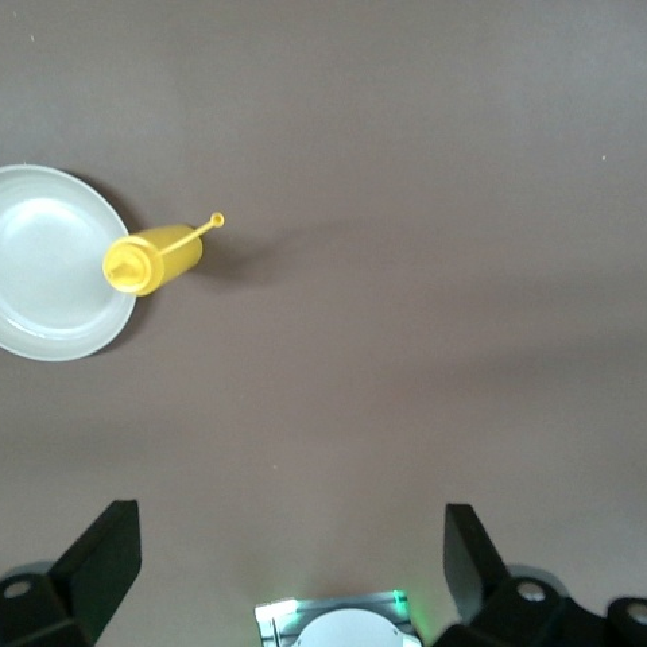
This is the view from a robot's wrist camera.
I need to move sideways to line up with the yellow squeeze bottle at pixel <146, 259>, and the move is 12.7 cm to the left.
The along-axis distance from the fingertips to the yellow squeeze bottle at pixel <146, 259> works out to 24.4 cm.
